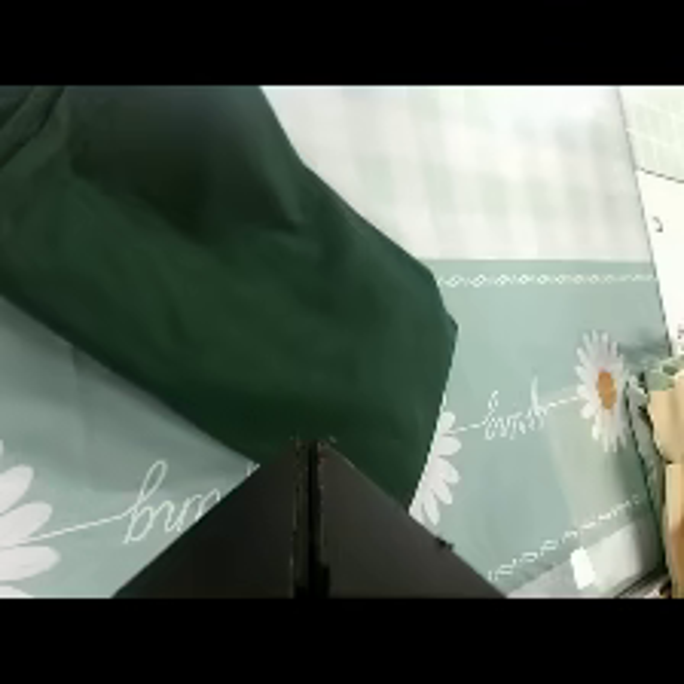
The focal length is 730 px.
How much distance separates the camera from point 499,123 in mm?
652

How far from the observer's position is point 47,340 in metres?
0.34

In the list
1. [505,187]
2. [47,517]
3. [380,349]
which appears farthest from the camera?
[505,187]

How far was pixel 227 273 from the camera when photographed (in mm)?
406

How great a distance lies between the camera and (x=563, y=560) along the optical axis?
0.61 metres

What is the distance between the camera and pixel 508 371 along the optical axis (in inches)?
23.59

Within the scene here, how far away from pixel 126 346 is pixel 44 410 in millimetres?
50

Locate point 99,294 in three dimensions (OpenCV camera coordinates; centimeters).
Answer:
(-10.6, -2.9, 35.5)

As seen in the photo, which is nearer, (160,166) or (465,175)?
(160,166)

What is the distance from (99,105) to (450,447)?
0.33 m

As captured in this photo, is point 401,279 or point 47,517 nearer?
point 47,517

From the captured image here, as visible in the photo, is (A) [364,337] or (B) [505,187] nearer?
(A) [364,337]

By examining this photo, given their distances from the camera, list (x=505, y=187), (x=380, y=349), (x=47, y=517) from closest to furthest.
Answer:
(x=47, y=517) → (x=380, y=349) → (x=505, y=187)

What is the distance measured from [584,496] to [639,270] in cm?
29.1

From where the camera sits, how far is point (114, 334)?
357 mm

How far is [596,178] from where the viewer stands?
2.522 feet

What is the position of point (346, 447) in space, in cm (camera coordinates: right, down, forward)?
(1.6, 5.4, 42.5)

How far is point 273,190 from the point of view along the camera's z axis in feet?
1.38

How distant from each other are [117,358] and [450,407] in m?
0.27

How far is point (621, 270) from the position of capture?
77.3 cm

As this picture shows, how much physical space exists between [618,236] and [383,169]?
0.37 m

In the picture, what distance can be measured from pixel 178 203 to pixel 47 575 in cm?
19.9

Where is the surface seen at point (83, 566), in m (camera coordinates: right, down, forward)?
(-0.108, 0.098, 0.337)
